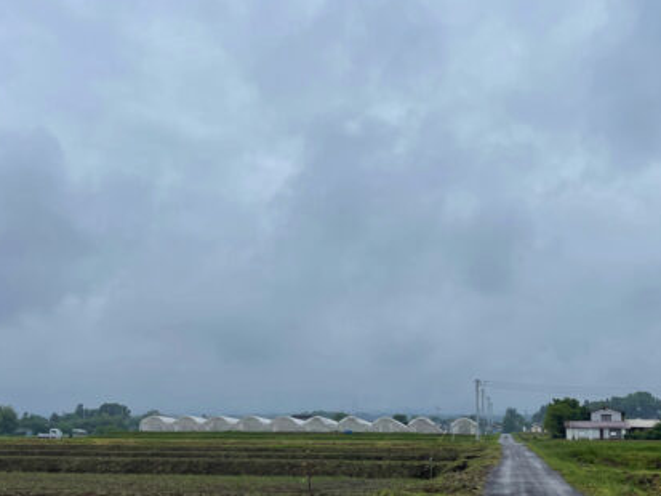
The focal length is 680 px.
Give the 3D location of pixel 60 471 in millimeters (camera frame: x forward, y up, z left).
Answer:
(57491, -19543, 23452)

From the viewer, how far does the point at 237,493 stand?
36075 mm

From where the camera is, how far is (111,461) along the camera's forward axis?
6196cm

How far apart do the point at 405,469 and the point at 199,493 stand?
25.0 meters

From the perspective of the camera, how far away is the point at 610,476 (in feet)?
159

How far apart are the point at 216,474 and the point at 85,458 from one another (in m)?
18.6

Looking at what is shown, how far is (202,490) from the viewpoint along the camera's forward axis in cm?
3827

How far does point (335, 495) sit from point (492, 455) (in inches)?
1715

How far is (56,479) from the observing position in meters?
48.4

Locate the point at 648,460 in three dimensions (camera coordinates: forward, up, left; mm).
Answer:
(69648, -22616, -33649)

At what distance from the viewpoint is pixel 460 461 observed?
61539 mm

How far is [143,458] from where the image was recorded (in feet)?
217

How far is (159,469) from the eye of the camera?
5728 centimetres

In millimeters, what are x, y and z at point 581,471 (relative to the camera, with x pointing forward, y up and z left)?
(51401, -17573, -19602)

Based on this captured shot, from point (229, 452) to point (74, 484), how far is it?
113ft

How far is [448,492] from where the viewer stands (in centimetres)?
3450
